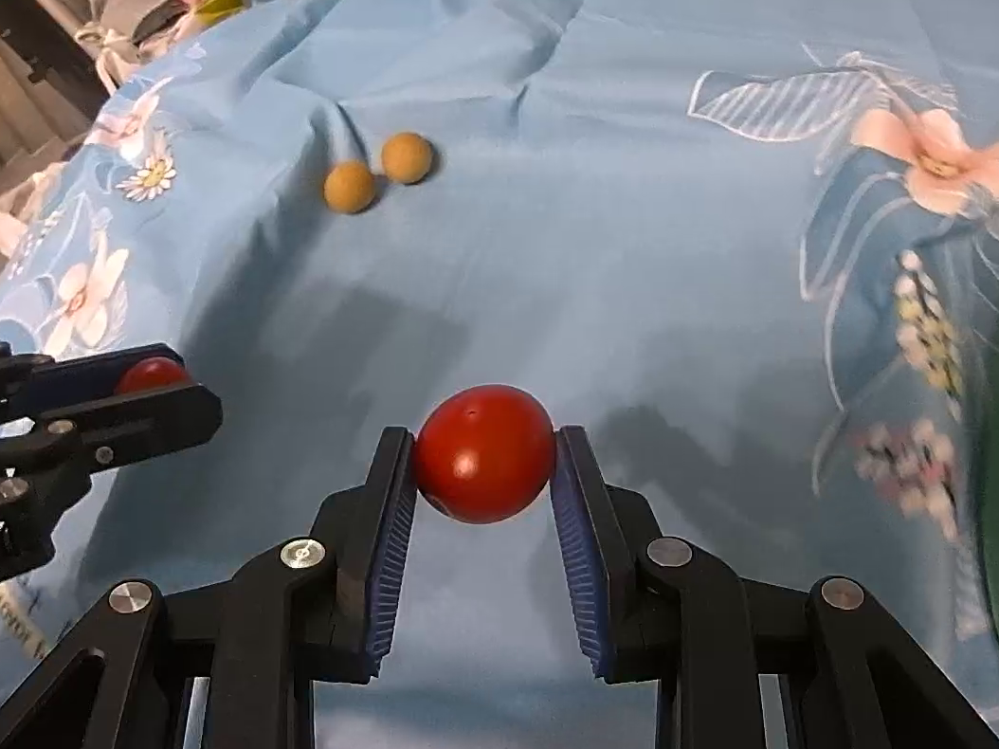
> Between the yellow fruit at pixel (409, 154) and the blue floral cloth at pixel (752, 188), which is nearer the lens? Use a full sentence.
Between the blue floral cloth at pixel (752, 188) and the yellow fruit at pixel (409, 154), the one that comes first in depth is the blue floral cloth.
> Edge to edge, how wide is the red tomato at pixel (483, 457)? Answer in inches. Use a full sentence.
The red tomato at pixel (483, 457) is approximately 1.1 in in width.
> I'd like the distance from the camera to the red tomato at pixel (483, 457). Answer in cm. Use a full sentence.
Seen from the camera, the red tomato at pixel (483, 457) lies at a depth of 10.4 cm.
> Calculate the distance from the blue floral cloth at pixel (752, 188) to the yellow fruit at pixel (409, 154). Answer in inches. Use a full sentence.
In the real scene, the blue floral cloth at pixel (752, 188) and the yellow fruit at pixel (409, 154) are separated by 6.5 in, point to point.
